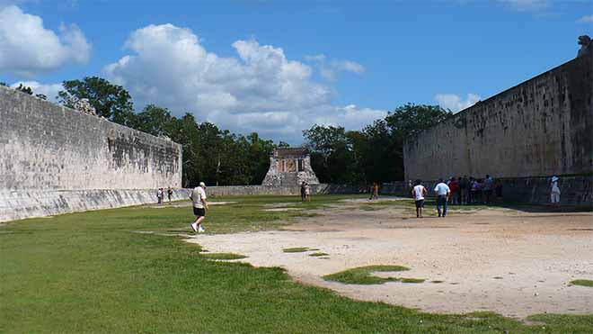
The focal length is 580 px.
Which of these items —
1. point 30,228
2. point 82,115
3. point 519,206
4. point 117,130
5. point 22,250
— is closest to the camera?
point 22,250

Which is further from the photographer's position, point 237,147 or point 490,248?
point 237,147

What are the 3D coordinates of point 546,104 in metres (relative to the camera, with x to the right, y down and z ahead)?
(10.02, -2.48, 23.27)

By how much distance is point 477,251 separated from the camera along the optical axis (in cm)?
880

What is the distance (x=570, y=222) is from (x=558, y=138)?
971 centimetres

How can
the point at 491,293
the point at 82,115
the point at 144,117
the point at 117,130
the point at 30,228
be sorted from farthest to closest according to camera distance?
the point at 144,117, the point at 117,130, the point at 82,115, the point at 30,228, the point at 491,293

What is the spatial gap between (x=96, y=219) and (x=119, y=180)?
614 inches

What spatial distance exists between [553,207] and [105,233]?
14.1 m

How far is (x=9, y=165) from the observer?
21078 mm

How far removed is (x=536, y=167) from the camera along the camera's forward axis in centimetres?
2403

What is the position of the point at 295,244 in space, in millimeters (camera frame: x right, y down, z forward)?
(-25, 1414, 10625)

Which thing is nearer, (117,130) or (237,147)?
(117,130)

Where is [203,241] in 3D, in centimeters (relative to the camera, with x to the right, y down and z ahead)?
(-184, 147, 1148)

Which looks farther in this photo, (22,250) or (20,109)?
(20,109)

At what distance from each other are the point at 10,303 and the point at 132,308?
120cm

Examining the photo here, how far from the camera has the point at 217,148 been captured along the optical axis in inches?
2808

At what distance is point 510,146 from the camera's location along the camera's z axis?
88.0ft

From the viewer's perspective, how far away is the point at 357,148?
72.2 meters

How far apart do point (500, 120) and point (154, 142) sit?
24.7 m

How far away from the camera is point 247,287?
6.36m

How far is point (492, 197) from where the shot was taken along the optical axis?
26531 millimetres

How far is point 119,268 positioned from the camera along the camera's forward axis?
25.1ft

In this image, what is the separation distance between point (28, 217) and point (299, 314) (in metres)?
18.1
